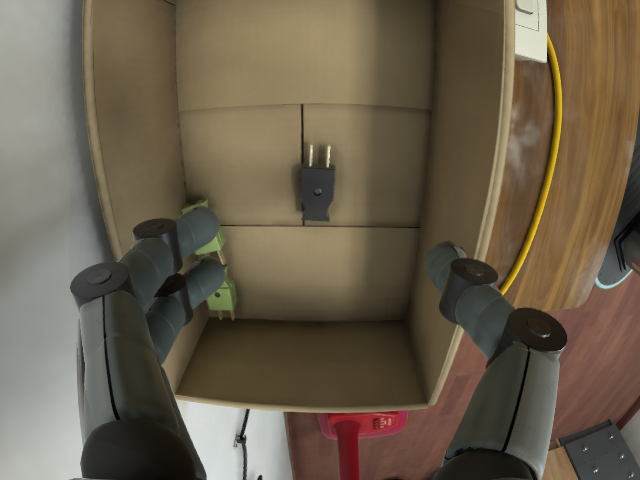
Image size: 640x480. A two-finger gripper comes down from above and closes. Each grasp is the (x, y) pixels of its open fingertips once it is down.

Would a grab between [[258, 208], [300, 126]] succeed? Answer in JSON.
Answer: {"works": false, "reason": "misses"}

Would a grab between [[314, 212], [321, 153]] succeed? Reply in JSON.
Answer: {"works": false, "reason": "blocked"}

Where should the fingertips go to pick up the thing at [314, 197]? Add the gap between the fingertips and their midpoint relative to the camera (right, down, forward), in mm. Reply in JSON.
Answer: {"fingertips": [[287, 177], [348, 182]], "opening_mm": 47, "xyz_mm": [-2, -46, 242]}

